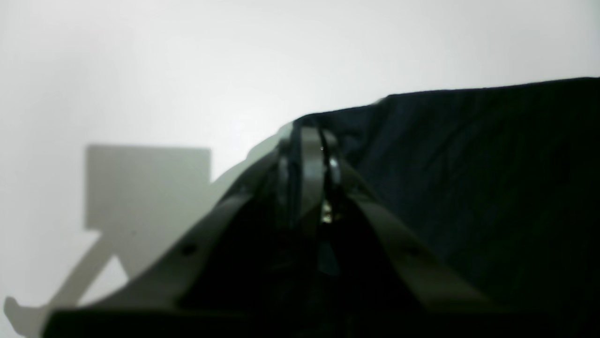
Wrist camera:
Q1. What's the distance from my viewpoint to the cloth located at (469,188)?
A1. 16 cm

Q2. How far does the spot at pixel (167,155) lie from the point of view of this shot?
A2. 12 cm

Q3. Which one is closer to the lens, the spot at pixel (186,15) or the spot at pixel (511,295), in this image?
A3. the spot at pixel (186,15)

